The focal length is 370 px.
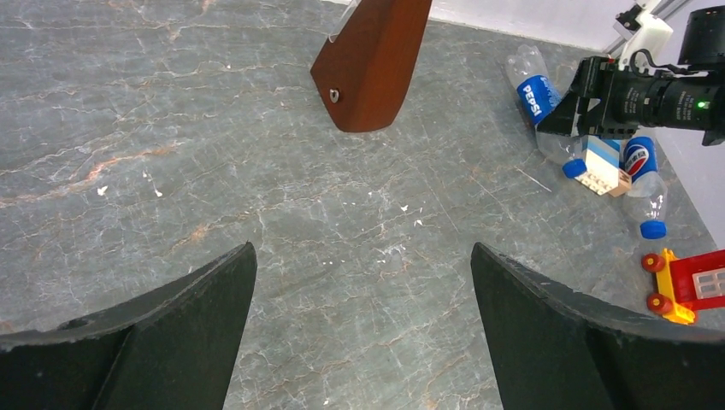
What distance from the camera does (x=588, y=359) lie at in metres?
0.071

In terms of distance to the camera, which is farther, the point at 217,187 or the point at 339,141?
the point at 339,141

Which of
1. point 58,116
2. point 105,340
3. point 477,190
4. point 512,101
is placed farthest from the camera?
point 512,101

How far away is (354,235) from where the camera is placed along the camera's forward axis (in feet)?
1.363

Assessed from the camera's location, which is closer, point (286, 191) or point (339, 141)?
point (286, 191)

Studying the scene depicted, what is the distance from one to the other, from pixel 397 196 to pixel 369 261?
94 millimetres

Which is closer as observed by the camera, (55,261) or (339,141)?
(55,261)

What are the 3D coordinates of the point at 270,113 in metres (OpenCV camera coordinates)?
(-0.118, -0.112, 0.445)

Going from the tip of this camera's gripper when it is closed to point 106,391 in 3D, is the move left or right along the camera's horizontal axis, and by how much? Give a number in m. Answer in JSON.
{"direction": "left", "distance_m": 0.044}

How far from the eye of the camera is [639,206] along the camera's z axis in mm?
568

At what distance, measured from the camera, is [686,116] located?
0.392 m

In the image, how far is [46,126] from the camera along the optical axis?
35.2 centimetres

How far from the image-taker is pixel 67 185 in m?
0.338

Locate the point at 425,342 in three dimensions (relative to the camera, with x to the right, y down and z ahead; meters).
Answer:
(0.060, 0.144, 0.392)

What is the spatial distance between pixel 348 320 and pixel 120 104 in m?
0.329

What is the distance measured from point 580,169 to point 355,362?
424 mm

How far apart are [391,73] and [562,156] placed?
327 mm

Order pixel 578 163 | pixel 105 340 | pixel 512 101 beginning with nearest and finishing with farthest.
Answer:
pixel 105 340, pixel 578 163, pixel 512 101

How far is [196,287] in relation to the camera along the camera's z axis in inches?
3.87

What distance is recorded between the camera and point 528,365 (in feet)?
0.320

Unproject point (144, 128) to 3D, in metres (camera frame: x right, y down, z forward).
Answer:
(-0.234, -0.081, 0.385)

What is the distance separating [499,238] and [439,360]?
0.183 m

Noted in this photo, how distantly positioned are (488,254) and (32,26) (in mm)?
518

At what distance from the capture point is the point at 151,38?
43.2 cm

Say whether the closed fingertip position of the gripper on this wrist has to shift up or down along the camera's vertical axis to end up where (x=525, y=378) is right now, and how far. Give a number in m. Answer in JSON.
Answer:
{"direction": "down", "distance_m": 0.028}

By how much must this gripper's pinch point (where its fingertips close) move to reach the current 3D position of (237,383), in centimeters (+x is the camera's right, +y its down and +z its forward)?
(-11.2, 13.6, 16.9)

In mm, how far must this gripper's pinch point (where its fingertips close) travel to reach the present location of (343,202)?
281
